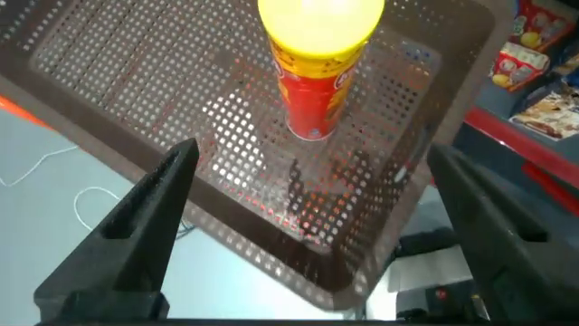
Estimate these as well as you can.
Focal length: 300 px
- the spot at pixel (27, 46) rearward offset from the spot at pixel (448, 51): 5 cm
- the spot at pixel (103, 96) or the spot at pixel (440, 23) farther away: The spot at pixel (103, 96)
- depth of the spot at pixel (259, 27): 35 cm
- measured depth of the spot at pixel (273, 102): 35 cm
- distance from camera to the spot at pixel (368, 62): 34 cm
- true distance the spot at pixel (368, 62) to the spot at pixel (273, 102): 12 cm
